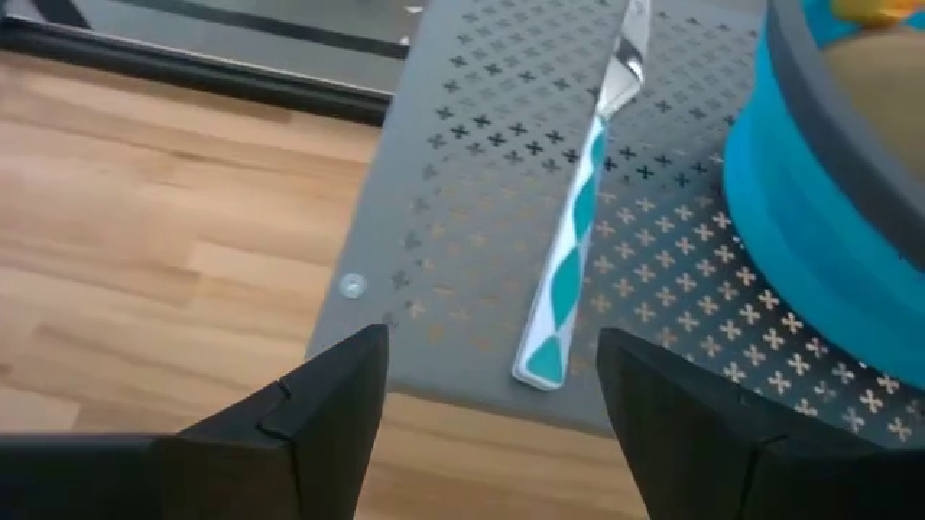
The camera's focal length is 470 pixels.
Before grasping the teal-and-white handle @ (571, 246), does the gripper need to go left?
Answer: no
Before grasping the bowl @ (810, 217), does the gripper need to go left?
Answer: no
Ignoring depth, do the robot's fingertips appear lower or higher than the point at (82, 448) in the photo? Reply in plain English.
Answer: In the photo, the robot's fingertips appear higher than the point at (82, 448).
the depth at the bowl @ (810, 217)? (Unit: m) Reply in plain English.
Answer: The z-distance from the camera to the bowl @ (810, 217) is 0.130 metres.
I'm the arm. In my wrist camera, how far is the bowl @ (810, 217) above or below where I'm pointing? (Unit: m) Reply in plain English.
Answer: In the eye-in-hand camera, the up/down gap between the gripper's aim and the bowl @ (810, 217) is 0.022 metres up.
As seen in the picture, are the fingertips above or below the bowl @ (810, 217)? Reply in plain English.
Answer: In the picture, the fingertips are below the bowl @ (810, 217).
